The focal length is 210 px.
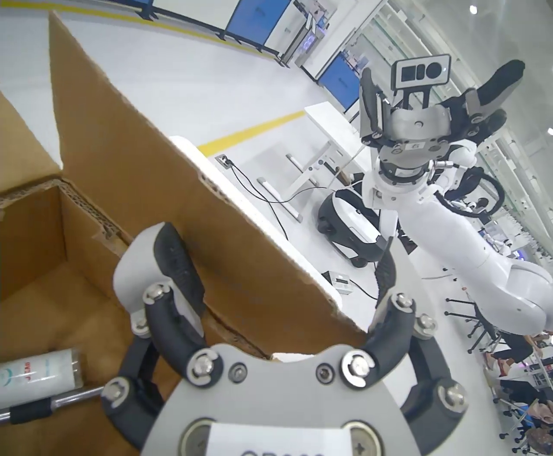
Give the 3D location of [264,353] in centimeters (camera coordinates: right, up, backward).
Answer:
(-1.5, -10.9, -17.7)

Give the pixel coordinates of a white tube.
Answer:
(39, 375)

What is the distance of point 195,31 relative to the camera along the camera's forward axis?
2585 mm

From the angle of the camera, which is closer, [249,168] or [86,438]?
[86,438]

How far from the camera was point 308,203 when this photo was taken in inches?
76.09

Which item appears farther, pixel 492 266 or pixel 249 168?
pixel 249 168

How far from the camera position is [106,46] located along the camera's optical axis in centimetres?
140.6

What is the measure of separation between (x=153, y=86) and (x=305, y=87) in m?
4.474

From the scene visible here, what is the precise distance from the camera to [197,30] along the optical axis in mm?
2645

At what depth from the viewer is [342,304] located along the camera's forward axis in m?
1.543

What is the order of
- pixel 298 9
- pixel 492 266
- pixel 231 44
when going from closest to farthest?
pixel 492 266
pixel 231 44
pixel 298 9

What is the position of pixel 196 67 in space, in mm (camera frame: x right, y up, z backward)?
(-915, 1729, -2120)

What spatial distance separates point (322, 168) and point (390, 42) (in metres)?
6.518

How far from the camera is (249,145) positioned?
195.4 centimetres

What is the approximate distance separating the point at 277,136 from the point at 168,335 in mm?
2613

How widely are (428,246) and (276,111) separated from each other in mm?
3095

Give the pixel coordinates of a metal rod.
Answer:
(55, 404)

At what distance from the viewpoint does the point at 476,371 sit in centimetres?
271.6

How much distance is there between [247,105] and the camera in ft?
7.944
